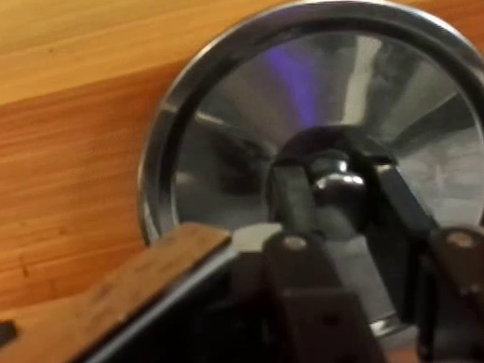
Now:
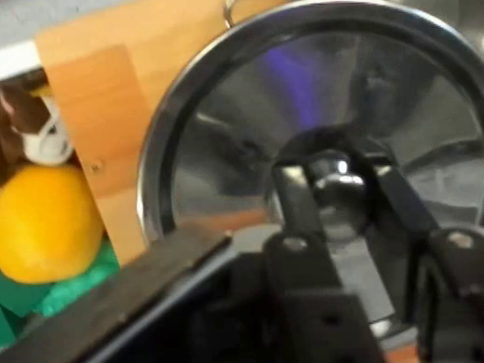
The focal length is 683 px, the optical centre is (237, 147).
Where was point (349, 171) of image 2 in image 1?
moved
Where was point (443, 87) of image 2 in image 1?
moved
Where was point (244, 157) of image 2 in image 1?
moved
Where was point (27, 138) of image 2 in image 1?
out of view
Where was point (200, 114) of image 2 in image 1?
moved
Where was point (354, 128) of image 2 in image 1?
moved
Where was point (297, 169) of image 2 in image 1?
moved
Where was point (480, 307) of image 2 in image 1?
on the gripper
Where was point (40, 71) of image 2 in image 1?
out of view
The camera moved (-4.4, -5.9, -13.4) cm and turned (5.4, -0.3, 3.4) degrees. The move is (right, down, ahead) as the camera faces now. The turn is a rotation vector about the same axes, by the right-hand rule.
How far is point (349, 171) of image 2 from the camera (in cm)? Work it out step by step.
Same point in image 1: it moved, so can't triangulate
Estimated depth ~ 16.8 cm
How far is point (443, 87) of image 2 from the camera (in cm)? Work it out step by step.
Same point in image 1: it moved, so can't triangulate
Estimated depth ~ 17.6 cm
